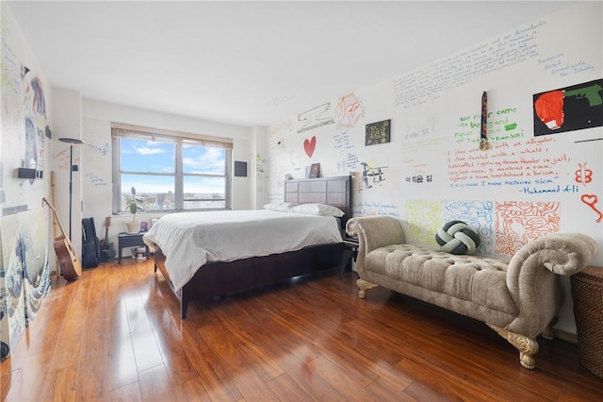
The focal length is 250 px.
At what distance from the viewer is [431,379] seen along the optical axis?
143cm

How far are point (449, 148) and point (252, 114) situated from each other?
3.11 metres

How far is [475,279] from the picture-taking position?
5.68 ft

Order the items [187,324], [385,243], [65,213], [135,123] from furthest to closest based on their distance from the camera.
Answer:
1. [135,123]
2. [65,213]
3. [385,243]
4. [187,324]

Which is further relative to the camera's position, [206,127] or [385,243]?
[206,127]

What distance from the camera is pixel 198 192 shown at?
15.9ft

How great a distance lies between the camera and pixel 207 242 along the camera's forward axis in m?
2.23

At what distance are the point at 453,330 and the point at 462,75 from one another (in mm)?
2254

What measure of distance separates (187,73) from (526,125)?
330 cm

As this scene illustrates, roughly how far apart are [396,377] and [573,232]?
63.8 inches

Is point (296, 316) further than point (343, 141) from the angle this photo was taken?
No

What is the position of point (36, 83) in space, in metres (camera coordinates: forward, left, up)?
(2.56, 2.67, 1.18)

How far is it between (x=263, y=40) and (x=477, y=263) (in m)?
2.54

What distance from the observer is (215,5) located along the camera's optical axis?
6.06 feet

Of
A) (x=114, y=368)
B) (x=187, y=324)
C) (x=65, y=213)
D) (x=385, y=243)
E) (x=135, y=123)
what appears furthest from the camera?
(x=135, y=123)

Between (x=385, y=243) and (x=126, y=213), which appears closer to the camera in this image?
(x=385, y=243)

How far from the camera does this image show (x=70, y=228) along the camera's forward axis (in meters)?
3.33

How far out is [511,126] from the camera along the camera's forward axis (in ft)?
6.97

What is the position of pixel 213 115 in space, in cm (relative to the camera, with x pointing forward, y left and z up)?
(443, 153, 148)

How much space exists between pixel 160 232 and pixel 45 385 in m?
1.50

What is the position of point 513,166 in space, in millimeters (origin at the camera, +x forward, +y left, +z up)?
(2109, -1754, 285)

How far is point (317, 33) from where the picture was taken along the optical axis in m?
2.16

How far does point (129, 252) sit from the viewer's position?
406cm
